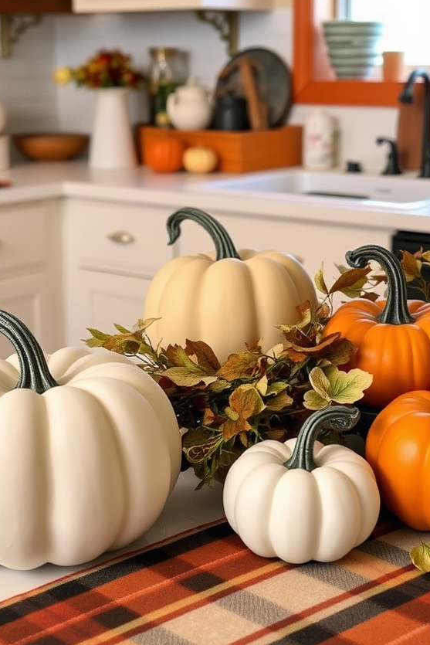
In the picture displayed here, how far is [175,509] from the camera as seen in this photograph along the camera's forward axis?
3.76ft

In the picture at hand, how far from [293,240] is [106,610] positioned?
7.22 ft

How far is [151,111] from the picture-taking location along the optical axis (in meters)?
4.21

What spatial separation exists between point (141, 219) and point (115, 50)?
1054mm

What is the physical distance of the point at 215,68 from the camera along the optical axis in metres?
4.06

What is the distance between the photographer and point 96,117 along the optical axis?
3.97 m

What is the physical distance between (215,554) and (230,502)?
2.2 inches

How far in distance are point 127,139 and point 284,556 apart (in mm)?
3119

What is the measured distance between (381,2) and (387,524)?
3.01 metres

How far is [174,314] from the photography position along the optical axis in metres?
1.23

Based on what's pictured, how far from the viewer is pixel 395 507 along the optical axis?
1055mm

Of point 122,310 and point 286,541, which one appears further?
point 122,310

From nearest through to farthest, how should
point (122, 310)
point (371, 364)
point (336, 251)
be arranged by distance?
point (371, 364)
point (336, 251)
point (122, 310)

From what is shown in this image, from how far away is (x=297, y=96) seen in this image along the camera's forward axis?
389 cm

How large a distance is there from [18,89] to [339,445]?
11.6 feet

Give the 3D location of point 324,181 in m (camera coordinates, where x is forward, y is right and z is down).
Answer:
(3.74, 0.36, -0.46)

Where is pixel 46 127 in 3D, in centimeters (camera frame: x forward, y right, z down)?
(450, -67, -77)

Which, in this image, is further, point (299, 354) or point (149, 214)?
point (149, 214)

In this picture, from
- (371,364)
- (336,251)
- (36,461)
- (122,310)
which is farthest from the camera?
(122,310)

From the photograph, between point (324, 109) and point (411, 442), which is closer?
point (411, 442)

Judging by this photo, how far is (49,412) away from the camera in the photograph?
3.18ft

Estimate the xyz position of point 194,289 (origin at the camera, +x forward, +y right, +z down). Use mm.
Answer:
(1232, -22, -36)

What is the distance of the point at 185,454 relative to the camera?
108cm
